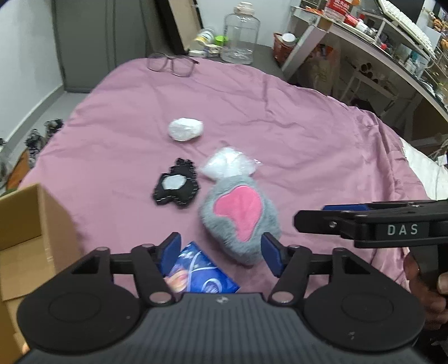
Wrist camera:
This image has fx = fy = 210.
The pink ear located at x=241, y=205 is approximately 4 cm in width.
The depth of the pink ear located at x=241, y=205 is 20 cm.
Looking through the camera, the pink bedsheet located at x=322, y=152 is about 36 cm away.
